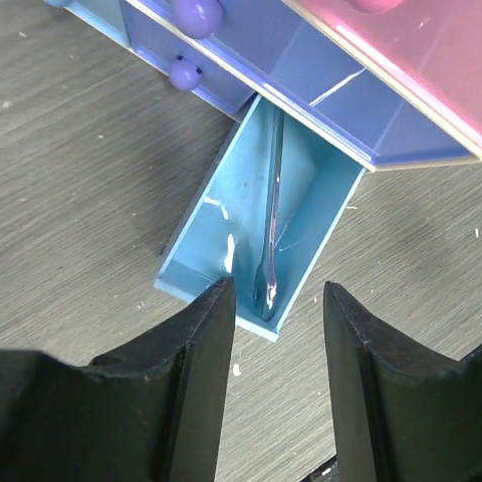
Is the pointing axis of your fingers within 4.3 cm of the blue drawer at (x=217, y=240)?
No.

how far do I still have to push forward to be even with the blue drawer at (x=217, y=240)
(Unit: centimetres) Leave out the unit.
9.6

